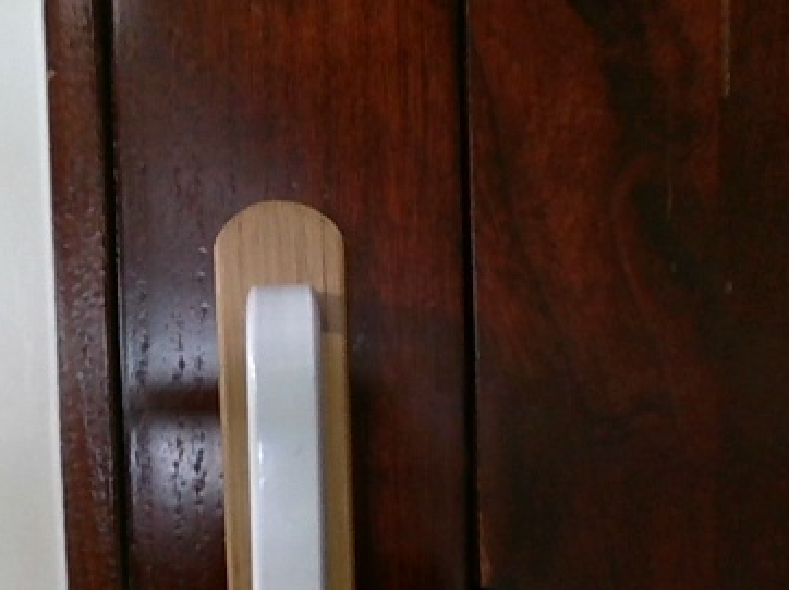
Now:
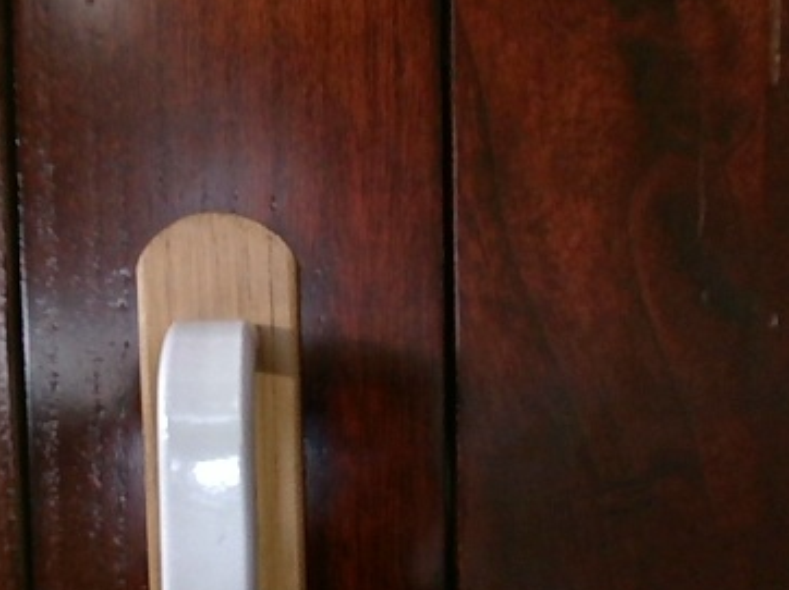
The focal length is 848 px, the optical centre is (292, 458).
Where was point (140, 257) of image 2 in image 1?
[217, 237]
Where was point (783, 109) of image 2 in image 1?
[733, 117]
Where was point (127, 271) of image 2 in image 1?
[204, 248]
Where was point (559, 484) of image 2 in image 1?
[557, 420]
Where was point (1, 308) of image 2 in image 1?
[100, 279]
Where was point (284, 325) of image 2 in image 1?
[335, 292]
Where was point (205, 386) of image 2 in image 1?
[283, 333]
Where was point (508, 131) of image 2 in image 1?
[514, 135]
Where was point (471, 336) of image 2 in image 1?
[486, 300]
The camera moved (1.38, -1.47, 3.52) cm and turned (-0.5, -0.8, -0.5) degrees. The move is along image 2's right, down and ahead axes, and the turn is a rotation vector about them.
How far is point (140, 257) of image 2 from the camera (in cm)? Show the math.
Match in image 1: (217, 237)
Lens distortion: small
With the camera's turn undone = (217, 237) rotated by (0.5, 0.8, 0.5) degrees = (231, 229)
Parallax in x = 231 - 140 = 91 px
Pixels from centre = 231 - 292 = -61 px
Depth = (focal length · move right - pixels from centre · move ahead) / parallax = (848 · 1.38 - (-61) · 3.52) / 91 = (1170.24 - (-214.72)) / 91 = 1384.96 / 91 = 15.2 cm
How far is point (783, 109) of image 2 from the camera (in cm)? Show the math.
Match in image 1: (733, 117)
Lens distortion: small
With the camera's turn undone = (733, 117) rotated by (0.5, 0.8, 0.5) degrees = (753, 110)
Parallax in x = 753 - 783 = -30 px
Pixels from centre = 753 - 292 = 461 px
Depth = (focal length · move right - pixels from centre · move ahead) / parallax = (848 · 1.38 - 461 · 3.52) / (-30) = (1170.24 - 1622.72) / (-30) = -452.48 / (-30) = 15.1 cm
